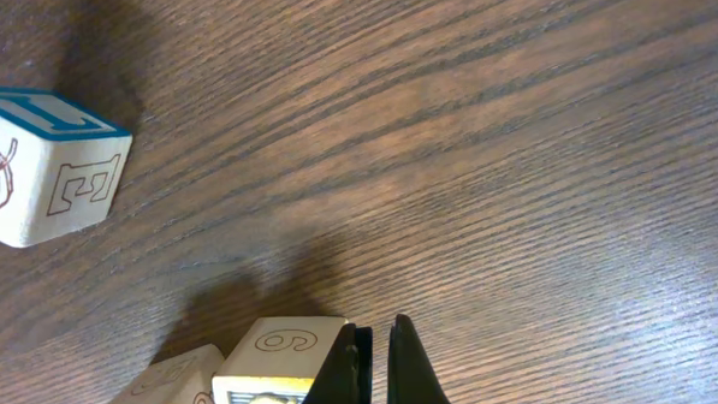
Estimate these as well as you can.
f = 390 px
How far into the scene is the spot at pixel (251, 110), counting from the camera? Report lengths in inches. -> The distance from the camera to the spot at pixel (251, 110) comes out to 4.5 in.
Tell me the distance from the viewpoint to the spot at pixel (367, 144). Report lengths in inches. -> In this image, the depth of the spot at pixel (367, 144) is roughly 4.4 in.
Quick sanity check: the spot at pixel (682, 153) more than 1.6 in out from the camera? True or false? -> true
